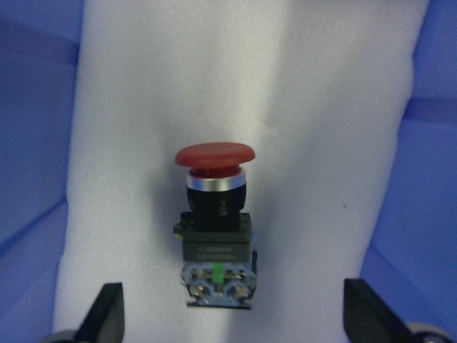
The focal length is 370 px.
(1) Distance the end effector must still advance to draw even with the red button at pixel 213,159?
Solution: 0.6 in
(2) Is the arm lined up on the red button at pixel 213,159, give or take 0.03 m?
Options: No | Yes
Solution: No
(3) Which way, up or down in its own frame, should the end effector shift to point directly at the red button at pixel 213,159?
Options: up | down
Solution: up
